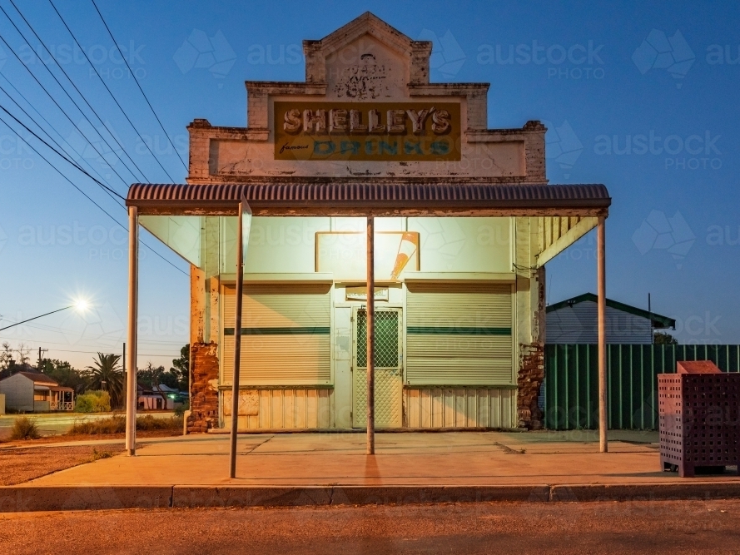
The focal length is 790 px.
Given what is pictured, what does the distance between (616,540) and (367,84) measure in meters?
11.0

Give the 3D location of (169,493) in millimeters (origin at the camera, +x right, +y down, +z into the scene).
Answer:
(-1947, 2101, 7663)

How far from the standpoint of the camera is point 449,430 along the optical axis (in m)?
14.7

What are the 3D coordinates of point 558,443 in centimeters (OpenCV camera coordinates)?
(292, 255, 1210)

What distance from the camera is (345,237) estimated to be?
15.1 m

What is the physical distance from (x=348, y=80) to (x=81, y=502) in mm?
9865

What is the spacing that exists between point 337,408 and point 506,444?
3.95 metres

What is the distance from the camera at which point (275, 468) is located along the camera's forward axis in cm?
917

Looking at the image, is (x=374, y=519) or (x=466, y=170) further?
(x=466, y=170)

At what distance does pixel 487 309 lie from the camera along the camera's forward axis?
49.5 feet

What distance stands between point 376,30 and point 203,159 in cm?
415

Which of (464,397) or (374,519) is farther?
(464,397)

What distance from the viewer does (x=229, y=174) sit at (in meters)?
14.7

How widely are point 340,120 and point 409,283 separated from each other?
335 centimetres

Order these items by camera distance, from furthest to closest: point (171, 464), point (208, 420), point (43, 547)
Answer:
point (208, 420) > point (171, 464) > point (43, 547)

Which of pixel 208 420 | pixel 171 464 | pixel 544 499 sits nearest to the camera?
pixel 544 499

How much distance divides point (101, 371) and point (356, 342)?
6986 centimetres

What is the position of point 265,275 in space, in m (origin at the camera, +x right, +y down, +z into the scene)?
(-1.98, -0.03, 14.87)

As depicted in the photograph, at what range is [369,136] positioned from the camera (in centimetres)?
1494

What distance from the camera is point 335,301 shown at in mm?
14994

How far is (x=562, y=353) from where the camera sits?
15.2 meters

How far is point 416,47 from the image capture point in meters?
15.1

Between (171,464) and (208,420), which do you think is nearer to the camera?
(171,464)
